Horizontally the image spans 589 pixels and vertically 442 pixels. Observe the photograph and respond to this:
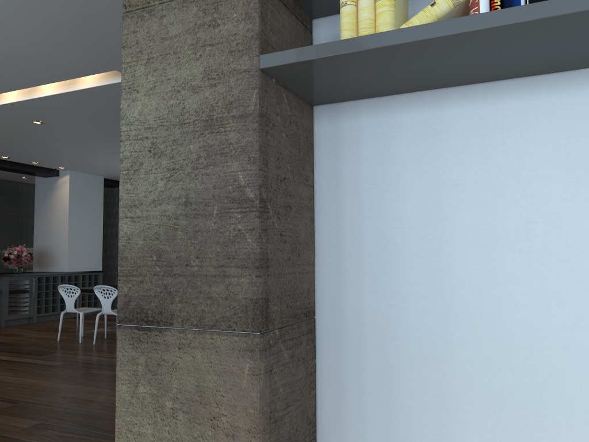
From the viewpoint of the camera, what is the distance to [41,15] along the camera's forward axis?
3.77 metres

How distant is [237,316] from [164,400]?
36cm

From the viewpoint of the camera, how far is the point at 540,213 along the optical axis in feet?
4.88

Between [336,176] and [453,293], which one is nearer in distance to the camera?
[453,293]

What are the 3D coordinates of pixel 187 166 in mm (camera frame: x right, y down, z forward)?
(-318, -162, 1521)

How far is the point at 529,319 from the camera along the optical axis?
58.4 inches

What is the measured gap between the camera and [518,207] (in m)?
1.51

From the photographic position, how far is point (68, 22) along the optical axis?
12.7 feet

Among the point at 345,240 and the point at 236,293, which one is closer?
the point at 236,293

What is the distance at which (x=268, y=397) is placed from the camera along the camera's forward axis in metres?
1.42

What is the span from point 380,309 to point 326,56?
0.81 meters

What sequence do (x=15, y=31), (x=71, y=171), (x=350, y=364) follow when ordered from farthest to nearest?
(x=71, y=171), (x=15, y=31), (x=350, y=364)

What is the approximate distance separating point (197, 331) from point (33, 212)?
40.2 feet

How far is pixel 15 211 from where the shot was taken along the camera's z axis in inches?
463

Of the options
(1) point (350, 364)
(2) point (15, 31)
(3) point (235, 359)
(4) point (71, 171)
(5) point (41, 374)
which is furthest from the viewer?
(4) point (71, 171)

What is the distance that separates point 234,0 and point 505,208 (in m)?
1.01

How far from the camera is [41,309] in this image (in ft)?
32.2

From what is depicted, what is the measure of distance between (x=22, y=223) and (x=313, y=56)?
12.3 meters

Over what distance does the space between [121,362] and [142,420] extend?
18cm

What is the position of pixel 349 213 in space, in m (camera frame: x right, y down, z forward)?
(0.19, -0.03, 1.73)

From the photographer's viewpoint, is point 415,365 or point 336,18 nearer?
point 415,365

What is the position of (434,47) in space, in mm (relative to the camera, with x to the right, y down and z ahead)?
(359, -444, 1307)

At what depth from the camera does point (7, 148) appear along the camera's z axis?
27.3 feet
